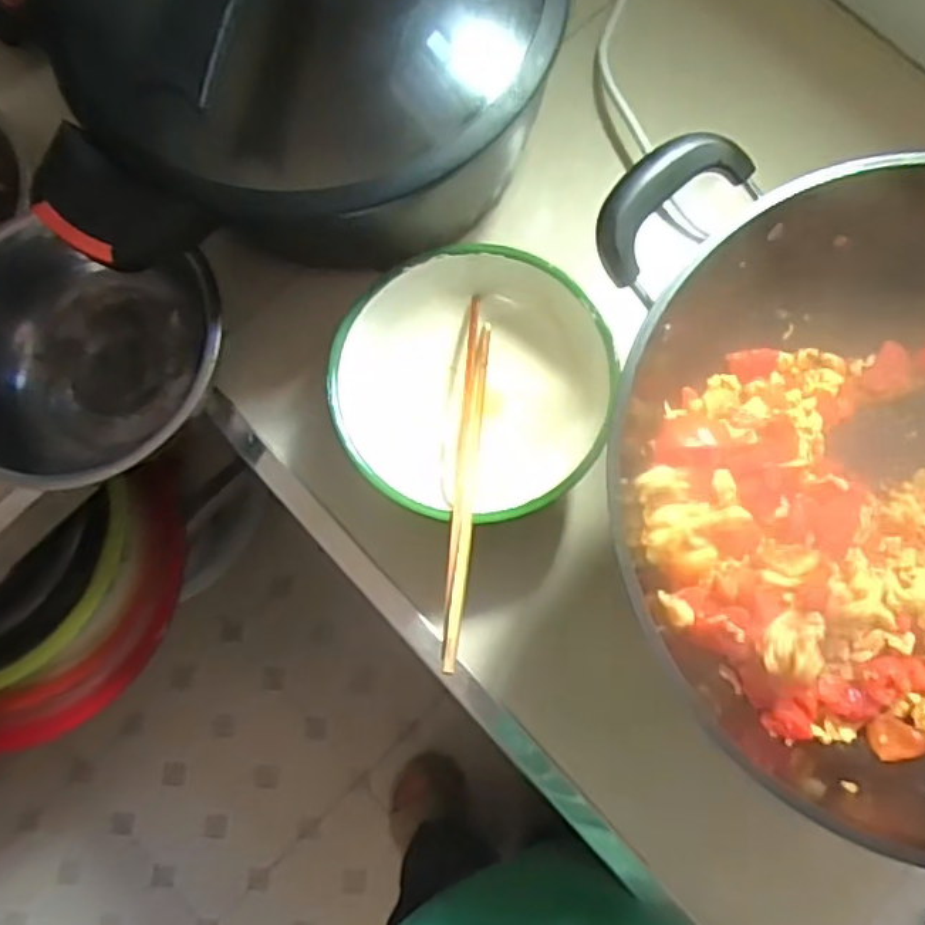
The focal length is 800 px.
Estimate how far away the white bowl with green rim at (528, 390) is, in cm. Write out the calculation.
Edge pixels: (326, 383), (616, 383)
Physical span ≈ 20.2 cm
Span in pixels = 616 - 326 = 290 px
Distance from the camera = focal length × physical span / span in pixels = 800 × 20.2 / 290 = 55.7 cm
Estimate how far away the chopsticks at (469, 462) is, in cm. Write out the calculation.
Edge pixels: (481, 299), (445, 673)
Physical span ≈ 24.0 cm
Span in pixels = √((481 - 445)² + (673 - 299)²) = 376 px
Distance from the camera = focal length × physical span / span in pixels = 800 × 24.0 / 376 = 51.1 cm
